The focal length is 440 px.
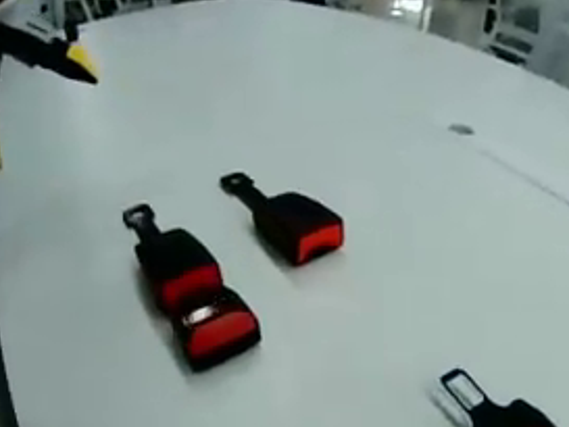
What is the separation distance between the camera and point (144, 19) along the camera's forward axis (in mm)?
1360

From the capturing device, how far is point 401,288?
1.065 feet

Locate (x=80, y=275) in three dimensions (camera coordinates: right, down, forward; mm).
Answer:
(-170, 45, 337)

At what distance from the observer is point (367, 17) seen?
1.353 meters

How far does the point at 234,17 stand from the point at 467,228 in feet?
3.720

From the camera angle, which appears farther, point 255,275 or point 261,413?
point 255,275

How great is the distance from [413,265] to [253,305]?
134 millimetres

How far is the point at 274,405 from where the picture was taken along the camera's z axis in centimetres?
24.3

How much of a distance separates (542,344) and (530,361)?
0.073ft

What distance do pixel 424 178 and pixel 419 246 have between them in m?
0.125

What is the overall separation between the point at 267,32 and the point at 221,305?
957 mm

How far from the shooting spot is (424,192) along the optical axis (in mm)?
441

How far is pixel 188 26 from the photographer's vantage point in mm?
1183

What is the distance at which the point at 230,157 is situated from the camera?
494 mm

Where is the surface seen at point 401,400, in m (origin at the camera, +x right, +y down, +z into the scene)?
(0.070, 0.113, 0.243)

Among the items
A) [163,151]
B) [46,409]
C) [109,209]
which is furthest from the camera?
[163,151]

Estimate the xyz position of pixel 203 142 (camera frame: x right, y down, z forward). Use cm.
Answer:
(-9.8, -8.7, 52.7)

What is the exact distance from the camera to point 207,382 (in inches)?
10.09

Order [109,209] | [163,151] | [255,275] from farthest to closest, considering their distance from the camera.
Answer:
1. [163,151]
2. [109,209]
3. [255,275]

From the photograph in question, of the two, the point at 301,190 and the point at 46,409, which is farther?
the point at 301,190

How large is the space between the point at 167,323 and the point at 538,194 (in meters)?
0.420

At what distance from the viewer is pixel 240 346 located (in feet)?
0.889

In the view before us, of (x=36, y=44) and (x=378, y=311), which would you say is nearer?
(x=378, y=311)
